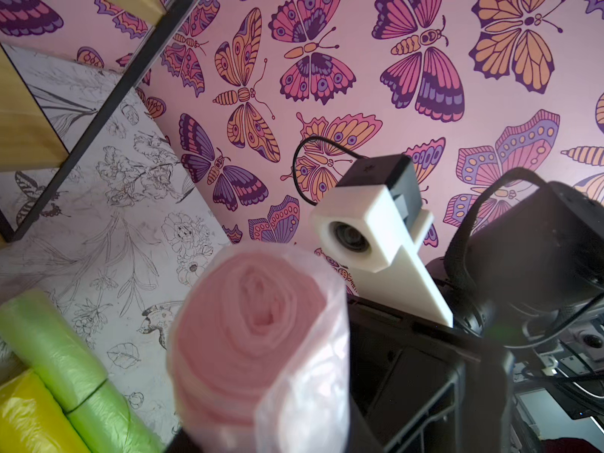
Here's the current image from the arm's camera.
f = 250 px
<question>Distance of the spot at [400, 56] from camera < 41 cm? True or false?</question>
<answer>false</answer>
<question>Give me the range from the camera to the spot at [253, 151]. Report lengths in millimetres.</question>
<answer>669 mm</answer>
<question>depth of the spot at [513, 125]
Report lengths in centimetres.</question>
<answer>54.4 cm</answer>
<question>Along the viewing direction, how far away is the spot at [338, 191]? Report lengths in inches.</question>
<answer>4.8 in</answer>
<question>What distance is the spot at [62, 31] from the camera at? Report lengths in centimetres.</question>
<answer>47.7 cm</answer>
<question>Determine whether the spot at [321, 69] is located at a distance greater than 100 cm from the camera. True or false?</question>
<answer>false</answer>
